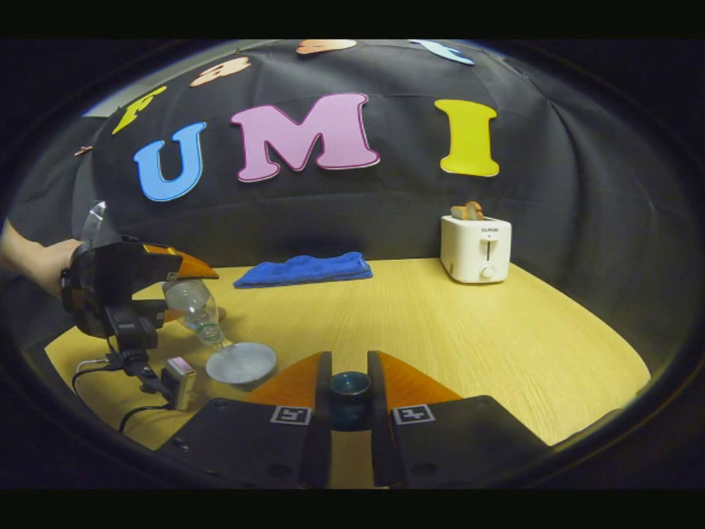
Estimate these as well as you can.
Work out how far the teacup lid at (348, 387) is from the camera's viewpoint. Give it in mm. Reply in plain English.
Close to 100 millimetres.
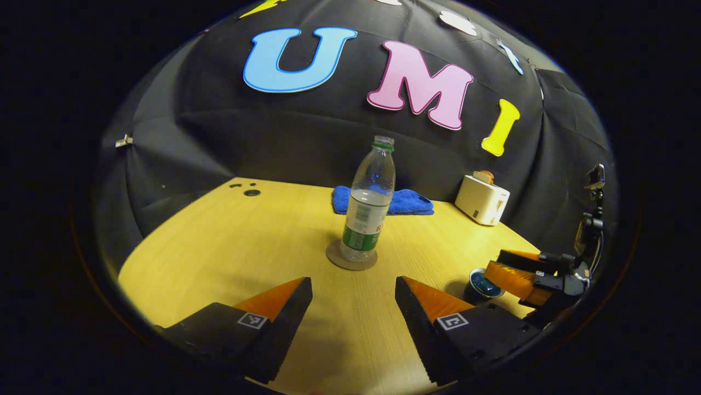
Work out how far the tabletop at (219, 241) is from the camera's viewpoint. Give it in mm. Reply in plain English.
Close to 294 millimetres.
